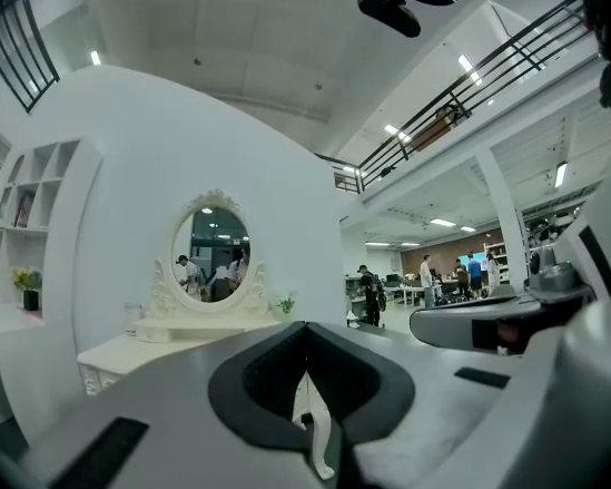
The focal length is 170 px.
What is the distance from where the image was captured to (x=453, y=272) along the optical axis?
4.916 metres

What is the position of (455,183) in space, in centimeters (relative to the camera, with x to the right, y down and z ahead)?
(284.5, -113.9, 244.3)

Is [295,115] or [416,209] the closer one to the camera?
[416,209]

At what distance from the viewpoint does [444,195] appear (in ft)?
9.695

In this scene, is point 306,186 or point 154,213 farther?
point 306,186

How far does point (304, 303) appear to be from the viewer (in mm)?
1071

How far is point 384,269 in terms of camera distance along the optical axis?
5.159 m

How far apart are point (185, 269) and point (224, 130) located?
3.468 ft

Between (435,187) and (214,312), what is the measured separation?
3.786 metres

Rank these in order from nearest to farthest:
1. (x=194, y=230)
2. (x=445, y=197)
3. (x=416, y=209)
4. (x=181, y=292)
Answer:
(x=181, y=292) → (x=194, y=230) → (x=445, y=197) → (x=416, y=209)

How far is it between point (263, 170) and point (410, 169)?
2.685 metres

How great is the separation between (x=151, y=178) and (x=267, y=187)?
79.3cm

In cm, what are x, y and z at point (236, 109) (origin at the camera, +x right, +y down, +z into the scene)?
(-60.3, -117.8, 116.3)

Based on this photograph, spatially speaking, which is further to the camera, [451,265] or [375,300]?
[451,265]

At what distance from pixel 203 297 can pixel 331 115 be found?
5.584 m

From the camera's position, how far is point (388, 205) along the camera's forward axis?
3367 mm

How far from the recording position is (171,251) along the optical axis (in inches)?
31.87

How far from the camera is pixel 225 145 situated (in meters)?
1.060

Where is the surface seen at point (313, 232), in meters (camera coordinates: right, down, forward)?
(0.057, -0.089, 1.214)

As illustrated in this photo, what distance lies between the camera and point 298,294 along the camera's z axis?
3.500ft

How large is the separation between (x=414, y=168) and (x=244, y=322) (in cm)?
328.0

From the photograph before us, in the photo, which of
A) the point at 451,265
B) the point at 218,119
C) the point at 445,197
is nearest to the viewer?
the point at 218,119

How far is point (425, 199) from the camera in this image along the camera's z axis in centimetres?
321.6
